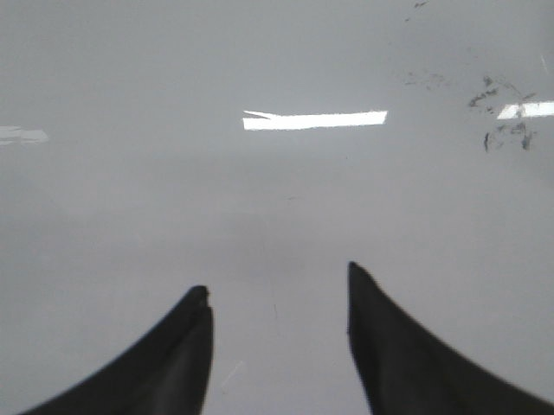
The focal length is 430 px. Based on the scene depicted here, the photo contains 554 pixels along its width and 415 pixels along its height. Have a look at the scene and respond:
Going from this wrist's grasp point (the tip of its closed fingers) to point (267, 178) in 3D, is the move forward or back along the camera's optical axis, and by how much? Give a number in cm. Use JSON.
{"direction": "forward", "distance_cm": 22.8}

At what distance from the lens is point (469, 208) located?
0.346 m

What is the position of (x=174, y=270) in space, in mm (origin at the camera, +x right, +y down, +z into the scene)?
(-84, 61, 357)

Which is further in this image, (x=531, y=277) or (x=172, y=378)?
(x=531, y=277)

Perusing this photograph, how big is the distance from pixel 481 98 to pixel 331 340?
0.231m

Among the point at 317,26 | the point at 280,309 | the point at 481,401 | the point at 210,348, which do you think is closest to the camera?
the point at 481,401

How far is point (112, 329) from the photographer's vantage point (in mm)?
366

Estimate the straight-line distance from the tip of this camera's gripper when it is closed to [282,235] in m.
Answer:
0.235

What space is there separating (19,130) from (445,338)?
1.276 ft

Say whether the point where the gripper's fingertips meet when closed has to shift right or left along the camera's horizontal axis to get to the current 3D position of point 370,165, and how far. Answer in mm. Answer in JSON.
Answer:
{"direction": "right", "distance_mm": 74}

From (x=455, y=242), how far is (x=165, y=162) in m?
0.245

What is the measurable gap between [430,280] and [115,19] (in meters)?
0.327

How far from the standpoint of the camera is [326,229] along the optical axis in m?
0.350

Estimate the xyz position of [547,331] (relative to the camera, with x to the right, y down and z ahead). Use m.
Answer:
(0.229, 0.113, 0.360)

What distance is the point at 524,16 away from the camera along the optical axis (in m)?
0.333

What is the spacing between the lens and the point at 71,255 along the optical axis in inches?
14.13

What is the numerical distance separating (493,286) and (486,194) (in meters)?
0.078

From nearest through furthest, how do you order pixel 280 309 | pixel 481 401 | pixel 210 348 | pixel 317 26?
pixel 481 401 < pixel 210 348 < pixel 317 26 < pixel 280 309

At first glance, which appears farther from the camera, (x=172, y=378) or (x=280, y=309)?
(x=280, y=309)

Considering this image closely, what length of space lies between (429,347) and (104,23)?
341 millimetres

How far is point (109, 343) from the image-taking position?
0.368 m

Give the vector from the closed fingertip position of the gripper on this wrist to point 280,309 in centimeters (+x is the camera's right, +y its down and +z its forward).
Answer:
(0.3, 6.2, 24.2)

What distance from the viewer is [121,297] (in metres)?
0.362

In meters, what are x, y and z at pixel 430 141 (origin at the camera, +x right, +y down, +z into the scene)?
(0.124, -0.045, 0.340)

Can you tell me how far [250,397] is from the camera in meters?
0.373

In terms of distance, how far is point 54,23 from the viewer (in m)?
0.334

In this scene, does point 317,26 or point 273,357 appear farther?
point 273,357
